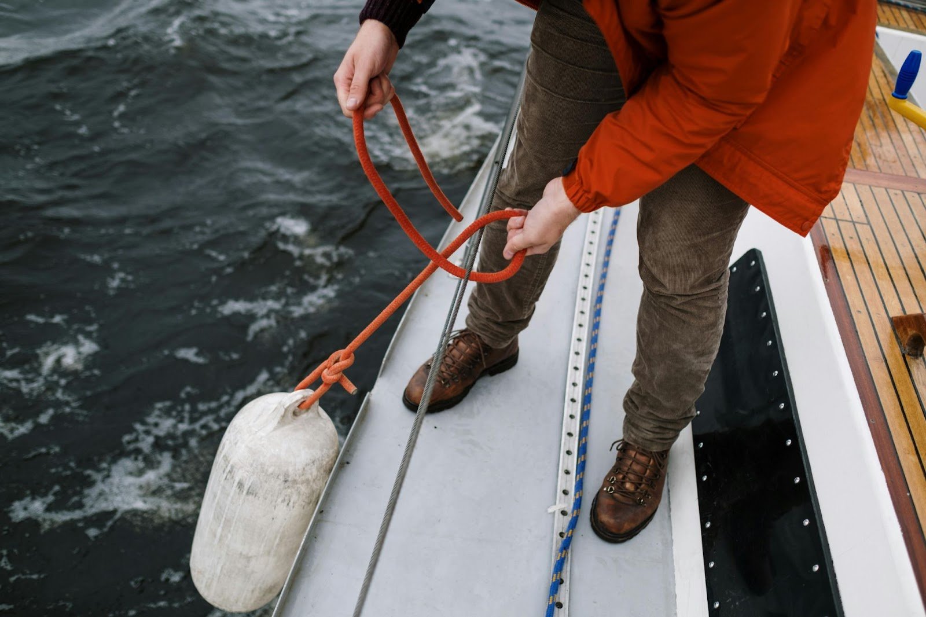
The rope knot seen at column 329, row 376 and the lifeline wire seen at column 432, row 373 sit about 0.23 m from each other.
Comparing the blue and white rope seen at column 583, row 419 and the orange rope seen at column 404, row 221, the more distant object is the blue and white rope.
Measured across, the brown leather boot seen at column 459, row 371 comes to 0.12 m.
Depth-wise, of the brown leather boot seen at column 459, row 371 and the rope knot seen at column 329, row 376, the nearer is the rope knot.
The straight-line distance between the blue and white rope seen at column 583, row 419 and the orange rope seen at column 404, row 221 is 0.68 m.
